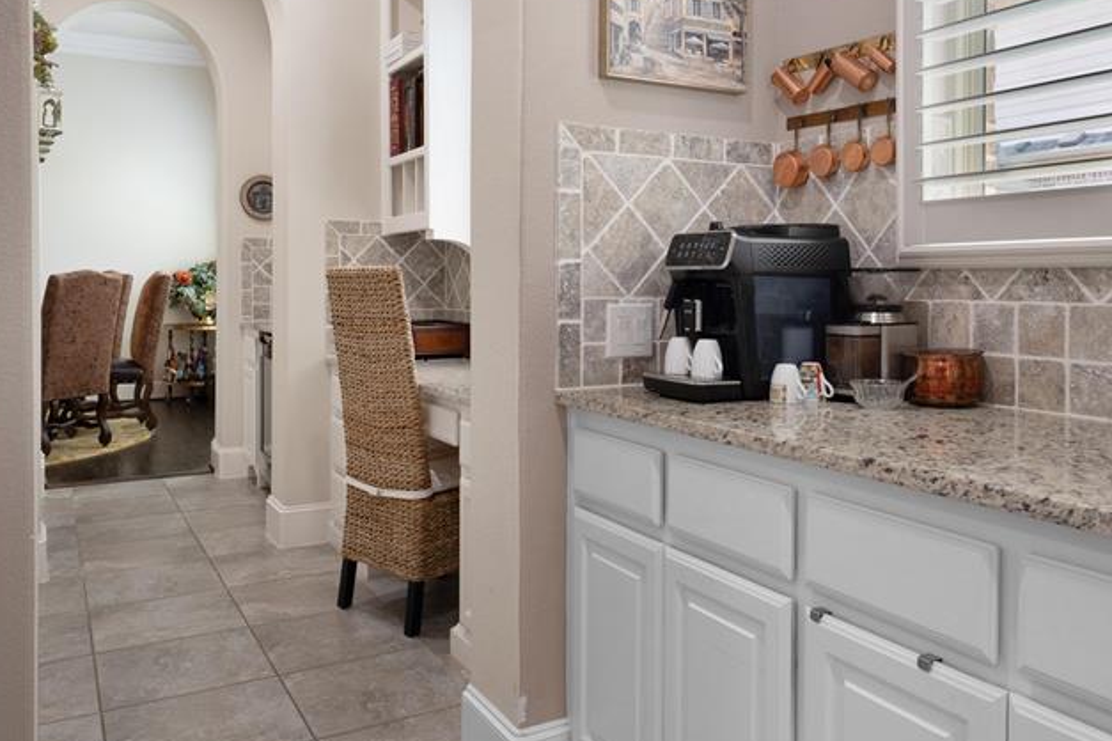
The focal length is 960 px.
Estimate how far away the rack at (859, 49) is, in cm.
223.1
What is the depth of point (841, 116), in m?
2.221
